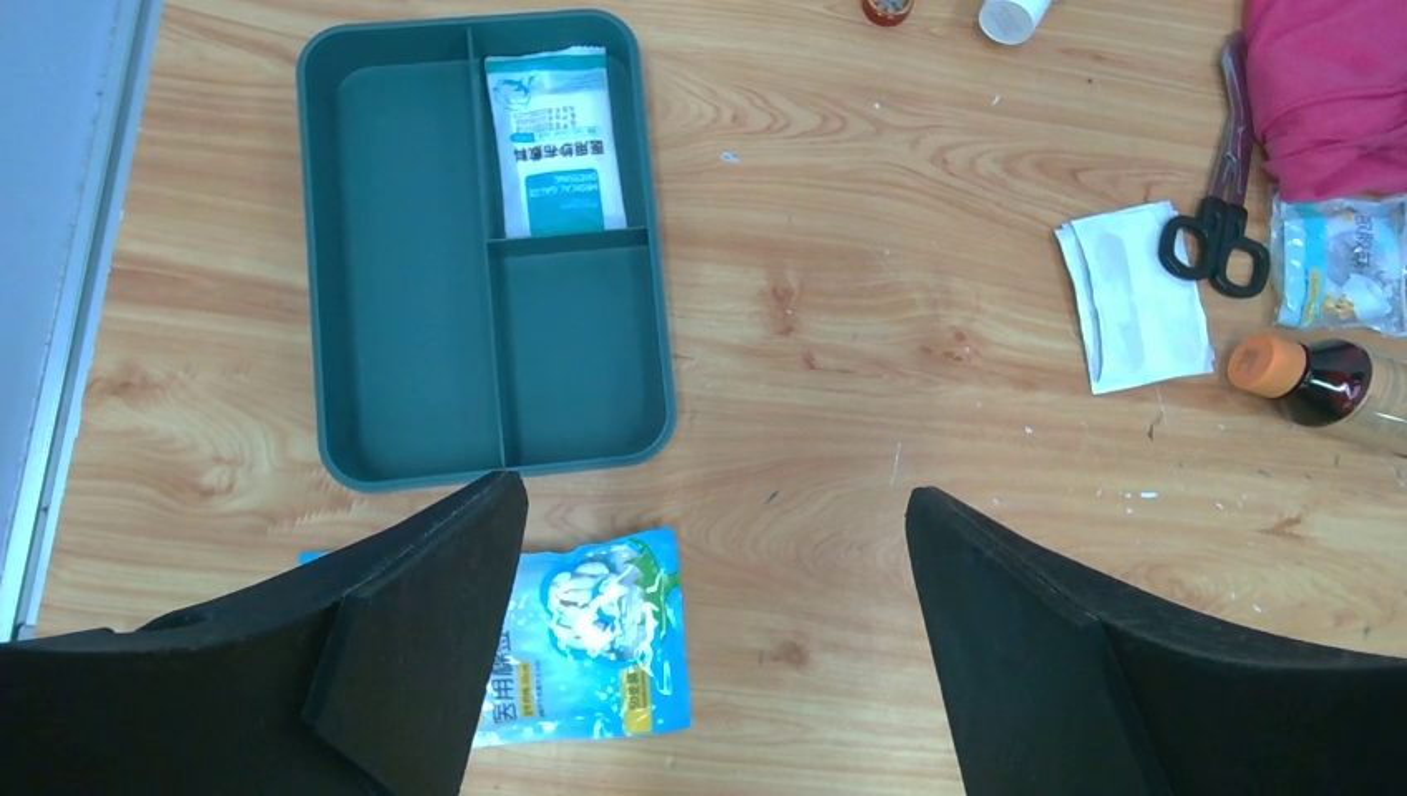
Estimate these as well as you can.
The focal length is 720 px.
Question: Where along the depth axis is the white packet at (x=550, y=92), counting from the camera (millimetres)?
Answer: approximately 354 millimetres

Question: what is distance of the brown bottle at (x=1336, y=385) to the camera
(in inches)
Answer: approximately 13.0 inches

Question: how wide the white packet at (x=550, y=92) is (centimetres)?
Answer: approximately 5.8 centimetres

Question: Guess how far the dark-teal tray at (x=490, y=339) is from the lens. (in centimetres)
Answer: approximately 34.4 centimetres

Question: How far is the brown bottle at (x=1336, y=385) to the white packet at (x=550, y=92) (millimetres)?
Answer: approximately 400 millimetres

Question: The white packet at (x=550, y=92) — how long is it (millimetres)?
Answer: approximately 93 millimetres

